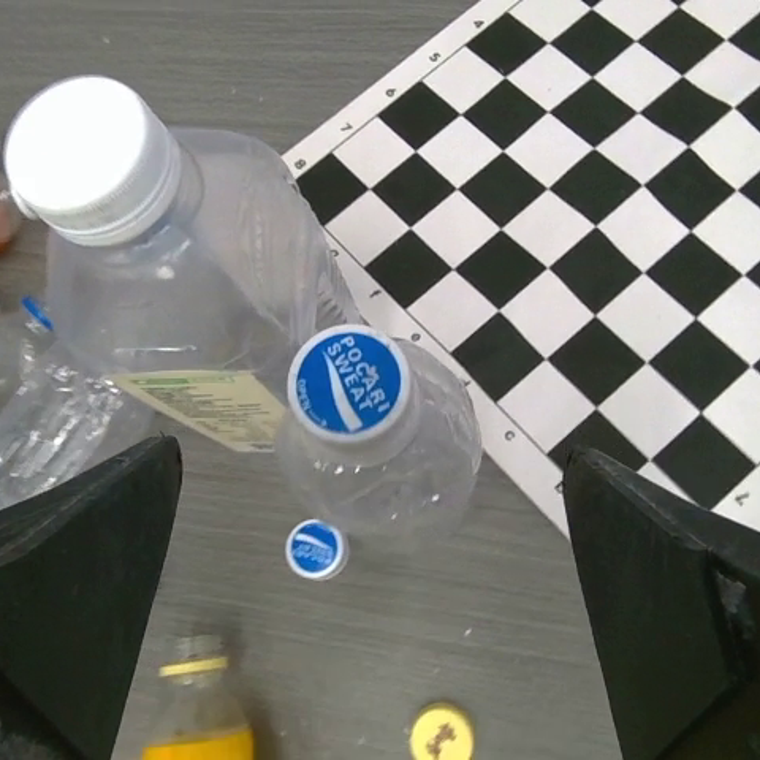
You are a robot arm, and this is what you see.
- Scanning the photo from right to left, which object comes up first: the upright slim bottle at pixel x=421, y=463 or the squarish bottle at pixel x=182, y=303?
- the upright slim bottle
- If I'm looking into the lens and want the upright slim bottle at pixel x=421, y=463 moved next to the squarish bottle at pixel x=182, y=303, do I move it to my right or left?
- right
- Answer false or true: the blue-and-white cap at pixel x=347, y=382 is to the left of the white cap at pixel x=89, y=159.
- false
